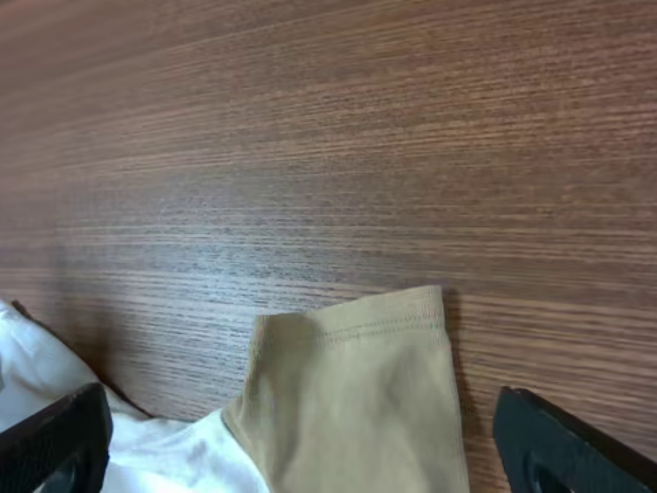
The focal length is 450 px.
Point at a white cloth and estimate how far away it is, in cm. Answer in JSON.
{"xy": [173, 456], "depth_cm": 17.7}
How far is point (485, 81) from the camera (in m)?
0.170
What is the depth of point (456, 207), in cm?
16.2
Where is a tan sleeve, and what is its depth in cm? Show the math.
Position in the image: (342, 415)
Edges: (226, 423), (454, 388)
Size in pixels = sqrt((454 - 226)^2 + (423 - 388)^2) = 231 px
True size: about 8.3 cm
Distance = focal length * true size / size in pixels = 450 * 8.3 / 231 = 16.2 cm
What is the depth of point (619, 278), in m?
0.134
